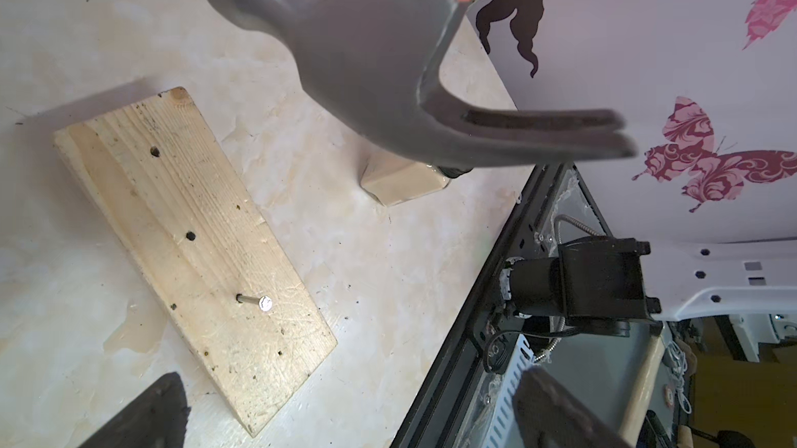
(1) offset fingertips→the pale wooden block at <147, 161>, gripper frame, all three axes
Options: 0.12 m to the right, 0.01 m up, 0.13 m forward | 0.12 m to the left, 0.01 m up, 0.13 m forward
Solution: 0.12 m to the left, 0.01 m up, 0.13 m forward
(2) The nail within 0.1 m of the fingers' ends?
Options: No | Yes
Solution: No
